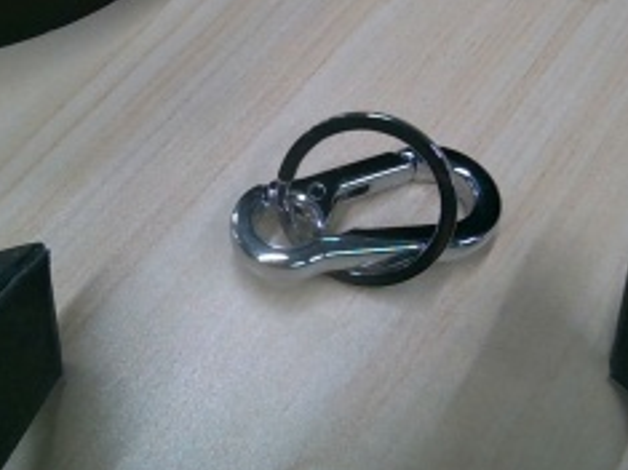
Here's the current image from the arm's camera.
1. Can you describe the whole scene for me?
A shiny silver carabiner-style clip with a round metal key ring attached lies on a pale wood-grain surface. Dark gripper fingers show at the left and right edges, and another dark shape is partly visible in the top left corner.
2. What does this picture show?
It shows a shiny metal clip with a key ring resting on a light wood-grain surface between two dark gripper fingers.
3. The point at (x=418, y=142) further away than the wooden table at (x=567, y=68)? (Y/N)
N
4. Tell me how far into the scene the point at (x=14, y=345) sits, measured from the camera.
Somewhere near 7.1 cm.
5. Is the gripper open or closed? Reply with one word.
Open
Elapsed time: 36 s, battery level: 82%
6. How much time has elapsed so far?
36 seconds
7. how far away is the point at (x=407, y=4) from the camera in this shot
That's 13.6 cm.
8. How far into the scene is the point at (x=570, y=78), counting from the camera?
It's 12.9 cm away.
